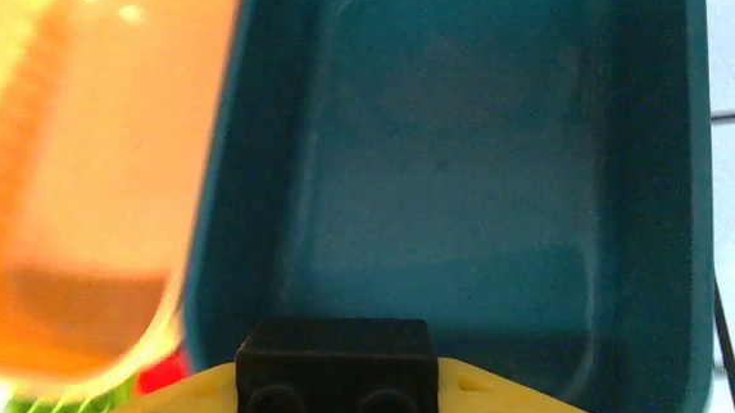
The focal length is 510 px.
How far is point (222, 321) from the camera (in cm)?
19.4
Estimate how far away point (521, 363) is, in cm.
20.3
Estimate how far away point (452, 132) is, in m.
0.236
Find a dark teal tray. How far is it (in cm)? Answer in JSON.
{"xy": [462, 136], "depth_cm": 23.4}
